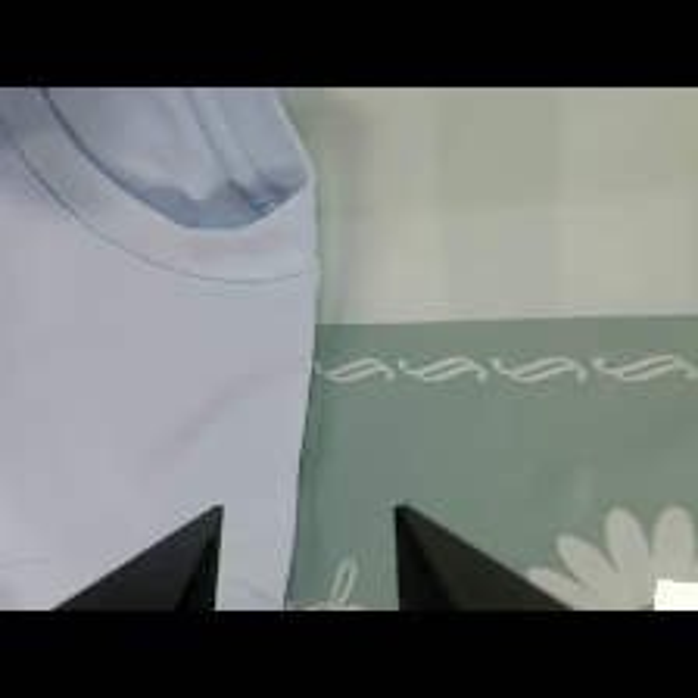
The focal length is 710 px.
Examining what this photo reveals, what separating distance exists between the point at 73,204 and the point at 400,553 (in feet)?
0.67

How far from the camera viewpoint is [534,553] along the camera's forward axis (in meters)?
0.29

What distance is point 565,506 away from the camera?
0.903ft

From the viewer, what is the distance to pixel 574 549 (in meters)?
0.28

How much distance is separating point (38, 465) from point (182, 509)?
79 millimetres

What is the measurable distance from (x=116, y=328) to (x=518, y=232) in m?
0.17

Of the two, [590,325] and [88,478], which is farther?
[88,478]

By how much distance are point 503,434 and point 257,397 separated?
102mm

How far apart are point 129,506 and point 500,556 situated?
174 millimetres

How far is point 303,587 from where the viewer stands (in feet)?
1.09

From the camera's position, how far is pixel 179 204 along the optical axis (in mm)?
284

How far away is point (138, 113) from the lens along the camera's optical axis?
0.902ft

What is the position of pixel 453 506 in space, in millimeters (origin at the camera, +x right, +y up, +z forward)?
(61, -48, 292)

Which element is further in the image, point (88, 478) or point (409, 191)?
point (88, 478)

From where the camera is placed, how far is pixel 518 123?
0.765ft

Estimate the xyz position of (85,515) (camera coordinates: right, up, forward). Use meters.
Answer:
(-0.109, -0.064, 0.358)

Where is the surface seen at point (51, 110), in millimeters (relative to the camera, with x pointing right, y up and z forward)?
(-100, 111, 286)

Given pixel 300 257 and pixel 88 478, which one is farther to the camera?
pixel 88 478

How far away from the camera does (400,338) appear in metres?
0.27

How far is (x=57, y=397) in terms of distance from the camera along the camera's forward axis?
0.34 meters

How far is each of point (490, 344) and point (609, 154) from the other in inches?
2.90
